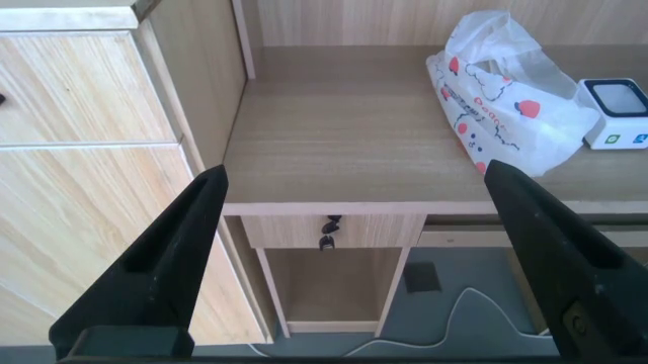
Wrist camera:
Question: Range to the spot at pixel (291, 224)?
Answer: Close to 496 millimetres.

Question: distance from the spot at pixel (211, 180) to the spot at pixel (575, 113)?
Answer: The distance is about 451 millimetres.

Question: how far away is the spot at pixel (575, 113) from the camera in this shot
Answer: Approximately 397 millimetres.

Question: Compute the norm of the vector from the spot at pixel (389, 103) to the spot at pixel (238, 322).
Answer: ~571 millimetres

